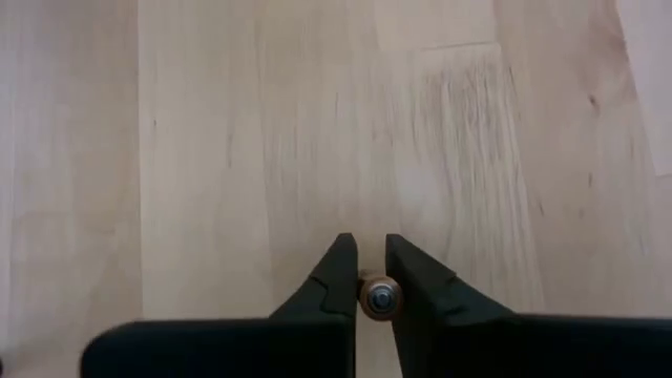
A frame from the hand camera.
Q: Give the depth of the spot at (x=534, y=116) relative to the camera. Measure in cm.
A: 12.4
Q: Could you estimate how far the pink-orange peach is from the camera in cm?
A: not in this picture
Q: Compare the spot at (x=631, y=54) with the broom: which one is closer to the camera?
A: not in view
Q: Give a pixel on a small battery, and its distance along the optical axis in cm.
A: (x=379, y=299), 8.2cm
